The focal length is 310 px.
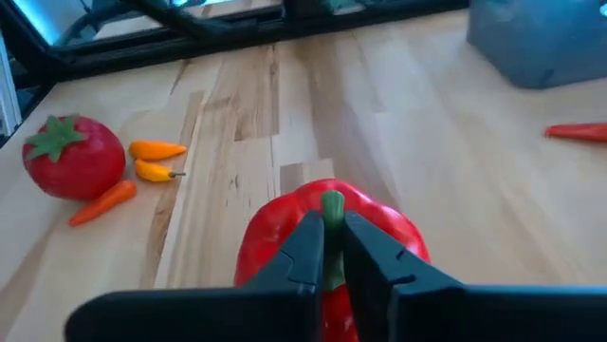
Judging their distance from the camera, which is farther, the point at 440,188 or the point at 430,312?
the point at 440,188

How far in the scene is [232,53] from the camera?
1.325ft

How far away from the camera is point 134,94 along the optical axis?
14.70 inches

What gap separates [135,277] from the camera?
212mm

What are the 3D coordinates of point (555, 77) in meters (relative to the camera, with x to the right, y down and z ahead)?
(0.213, -0.082, 0.264)

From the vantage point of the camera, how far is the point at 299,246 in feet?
0.25

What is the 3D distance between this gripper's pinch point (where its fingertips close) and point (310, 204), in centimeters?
1.7

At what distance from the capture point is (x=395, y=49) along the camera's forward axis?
352 millimetres

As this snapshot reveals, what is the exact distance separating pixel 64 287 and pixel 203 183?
118 millimetres

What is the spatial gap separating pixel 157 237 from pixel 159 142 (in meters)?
0.10

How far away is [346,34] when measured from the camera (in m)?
0.39

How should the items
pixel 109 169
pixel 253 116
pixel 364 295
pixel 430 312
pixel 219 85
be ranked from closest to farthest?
pixel 430 312 → pixel 364 295 → pixel 109 169 → pixel 253 116 → pixel 219 85

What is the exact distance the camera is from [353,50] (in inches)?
14.35

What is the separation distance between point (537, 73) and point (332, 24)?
23.8 centimetres

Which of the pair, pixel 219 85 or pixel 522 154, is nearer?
pixel 522 154

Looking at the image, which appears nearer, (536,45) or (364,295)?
(364,295)

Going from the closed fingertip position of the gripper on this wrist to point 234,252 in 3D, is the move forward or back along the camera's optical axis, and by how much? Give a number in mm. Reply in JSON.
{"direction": "forward", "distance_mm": 105}

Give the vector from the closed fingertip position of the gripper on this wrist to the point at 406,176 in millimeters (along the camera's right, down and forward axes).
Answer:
(64, -16, 125)

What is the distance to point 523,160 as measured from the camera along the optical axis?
0.747 ft

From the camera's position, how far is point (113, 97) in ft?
1.24

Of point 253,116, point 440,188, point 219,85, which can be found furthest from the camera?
point 219,85

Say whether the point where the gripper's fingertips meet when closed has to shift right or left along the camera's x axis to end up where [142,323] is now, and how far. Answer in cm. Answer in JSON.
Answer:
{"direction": "left", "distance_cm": 3.0}

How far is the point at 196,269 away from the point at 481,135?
9.48 inches

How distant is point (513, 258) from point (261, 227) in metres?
0.16

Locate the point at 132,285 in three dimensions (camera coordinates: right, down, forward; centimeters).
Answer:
(-12.0, 7.7, 20.9)

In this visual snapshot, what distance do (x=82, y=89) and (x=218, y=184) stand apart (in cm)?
29.1

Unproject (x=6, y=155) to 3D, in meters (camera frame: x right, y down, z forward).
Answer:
(-0.326, -0.019, 0.329)
